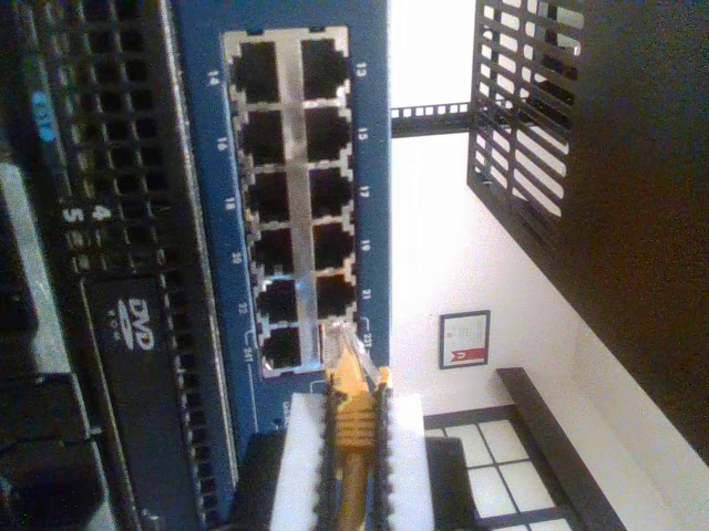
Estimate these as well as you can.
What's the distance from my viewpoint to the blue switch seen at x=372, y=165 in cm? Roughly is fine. 16cm.
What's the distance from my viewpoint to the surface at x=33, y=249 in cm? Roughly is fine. 14cm.
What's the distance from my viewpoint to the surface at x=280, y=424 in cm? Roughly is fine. 18cm.
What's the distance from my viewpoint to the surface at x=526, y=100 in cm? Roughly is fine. 47cm.
